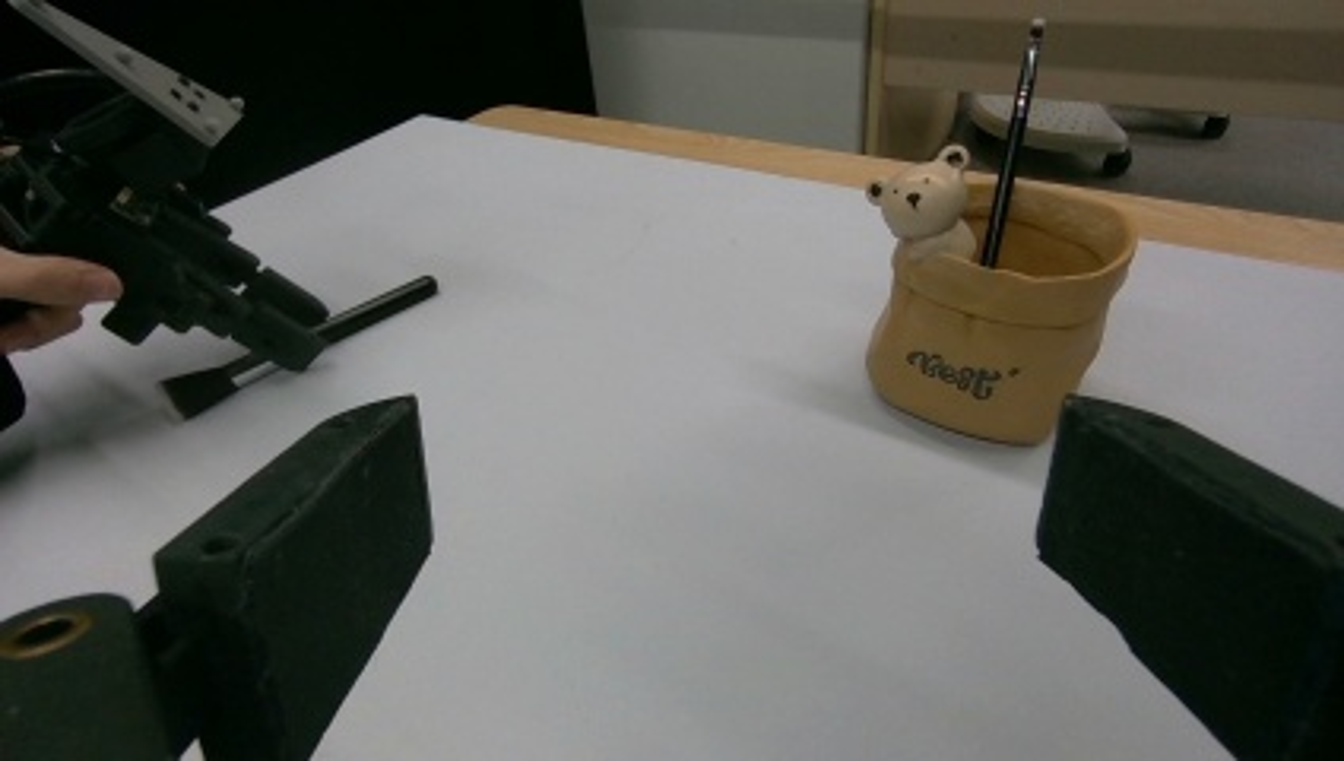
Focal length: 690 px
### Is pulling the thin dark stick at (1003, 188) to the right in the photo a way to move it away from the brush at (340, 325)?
yes

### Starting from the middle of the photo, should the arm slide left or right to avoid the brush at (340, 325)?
right

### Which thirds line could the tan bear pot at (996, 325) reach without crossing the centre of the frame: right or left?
right

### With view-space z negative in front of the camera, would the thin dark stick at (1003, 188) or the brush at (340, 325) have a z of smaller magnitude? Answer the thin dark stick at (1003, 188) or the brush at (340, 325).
the thin dark stick

